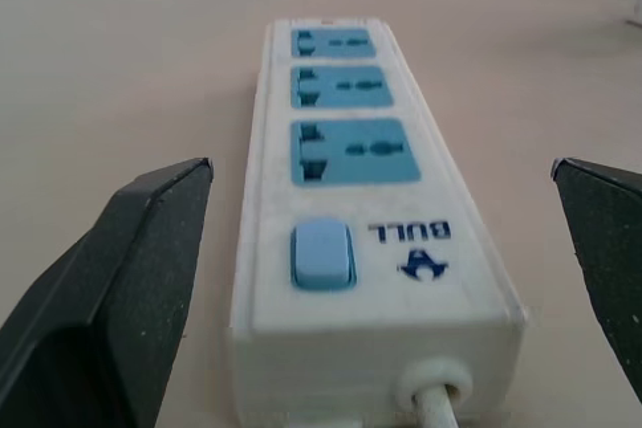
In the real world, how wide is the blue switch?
Around 1.2 cm across.
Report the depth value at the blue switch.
Roughly 11.2 cm.
